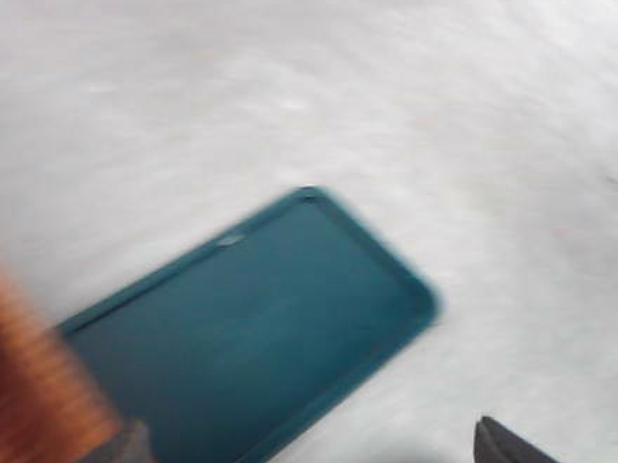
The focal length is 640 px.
1. If the wicker basket located at (42, 411) were nudged away from the picture's centre line, which way would it travel, right or left?
Left
2. Within the frame, could more equal-width items be lined up side by side to the left of the wicker basket located at (42, 411) than to its right?
No
